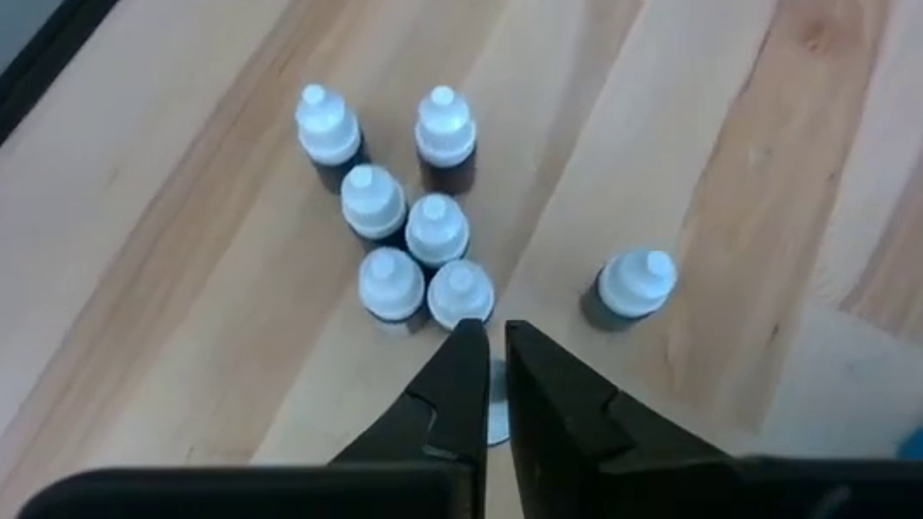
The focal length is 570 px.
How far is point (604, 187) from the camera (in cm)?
19.2
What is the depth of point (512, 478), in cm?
16.5
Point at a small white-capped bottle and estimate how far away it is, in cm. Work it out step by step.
Pixel: (630, 291)
Edges: (611, 258), (644, 315)
Size in pixels = sqrt((644 - 611)^2 + (315 - 258)^2) = 66 px
True size ≈ 1.7 cm
Depth = focal length * true size / size in pixels = 570 * 1.7 / 66 = 14.7 cm
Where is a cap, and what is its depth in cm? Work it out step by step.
Pixel: (445, 125)
Edges: (415, 127), (474, 127)
Size in pixels = 474 - 415 = 59 px
True size ≈ 1.7 cm
Depth = focal length * true size / size in pixels = 570 * 1.7 / 59 = 16.4 cm
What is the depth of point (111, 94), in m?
0.209
